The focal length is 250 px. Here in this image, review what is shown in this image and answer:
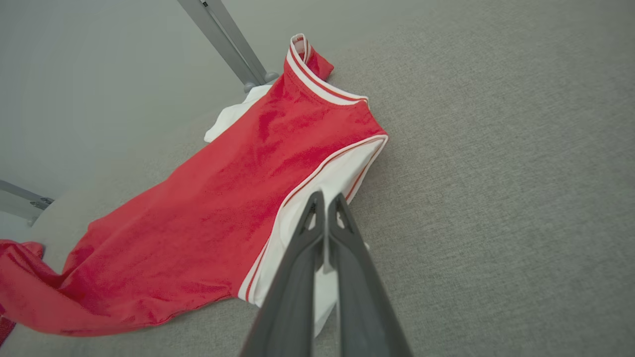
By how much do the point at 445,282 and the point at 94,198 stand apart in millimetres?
508

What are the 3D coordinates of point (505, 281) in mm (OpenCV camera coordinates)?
(113, 63, 144)

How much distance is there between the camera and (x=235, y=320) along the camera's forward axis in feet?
0.625

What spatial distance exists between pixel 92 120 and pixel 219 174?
74.1cm

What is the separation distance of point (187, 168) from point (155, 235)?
2.72 inches

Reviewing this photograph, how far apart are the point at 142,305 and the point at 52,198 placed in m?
1.133

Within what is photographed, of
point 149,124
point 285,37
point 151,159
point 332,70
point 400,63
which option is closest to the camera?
point 400,63

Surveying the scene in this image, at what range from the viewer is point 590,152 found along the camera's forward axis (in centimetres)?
16.1

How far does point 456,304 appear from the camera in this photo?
0.148 m

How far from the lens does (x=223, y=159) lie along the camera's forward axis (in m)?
0.233

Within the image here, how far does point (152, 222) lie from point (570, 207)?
0.321m

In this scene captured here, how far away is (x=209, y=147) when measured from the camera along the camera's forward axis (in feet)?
0.838

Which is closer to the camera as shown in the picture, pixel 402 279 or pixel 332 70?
pixel 402 279

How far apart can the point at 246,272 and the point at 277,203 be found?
59 millimetres

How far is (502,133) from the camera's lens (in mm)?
188

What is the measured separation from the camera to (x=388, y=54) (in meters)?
0.293

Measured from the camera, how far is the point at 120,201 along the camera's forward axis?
0.345 metres

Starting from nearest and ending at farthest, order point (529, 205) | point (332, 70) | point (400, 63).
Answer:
point (529, 205)
point (400, 63)
point (332, 70)

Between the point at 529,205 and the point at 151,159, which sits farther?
the point at 151,159

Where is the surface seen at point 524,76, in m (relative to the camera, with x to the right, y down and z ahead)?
(0.181, -0.088, 0.208)

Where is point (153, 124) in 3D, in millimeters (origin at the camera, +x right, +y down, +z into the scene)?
(-491, -158, 725)

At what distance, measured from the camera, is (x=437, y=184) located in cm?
18.6

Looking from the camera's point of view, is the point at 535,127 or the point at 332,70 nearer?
the point at 535,127
